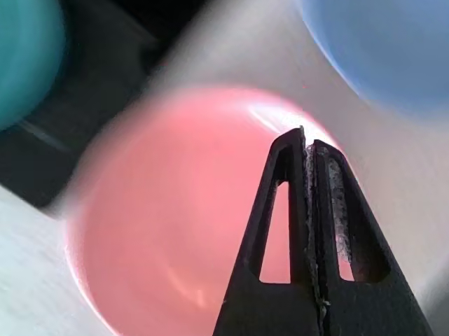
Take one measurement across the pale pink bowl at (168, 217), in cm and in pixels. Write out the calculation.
Real span ≈ 20.1 cm
Opposite edges: (106, 323), (244, 89)
Apparent span = √((244 − 106)² + (323 − 89)²) = 272 px
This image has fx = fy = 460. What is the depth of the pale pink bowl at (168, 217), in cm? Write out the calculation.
Depth = focal length × real span / apparent span = 460 × 20.1 / 272 = 34.0 cm
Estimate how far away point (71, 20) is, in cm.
30.0
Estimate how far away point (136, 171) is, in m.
0.32
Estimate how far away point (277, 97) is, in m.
0.33
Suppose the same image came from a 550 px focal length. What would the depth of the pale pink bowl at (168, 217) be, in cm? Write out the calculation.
Depth = focal length × real span / apparent span = 550 × 20.1 / 272 = 40.6 cm
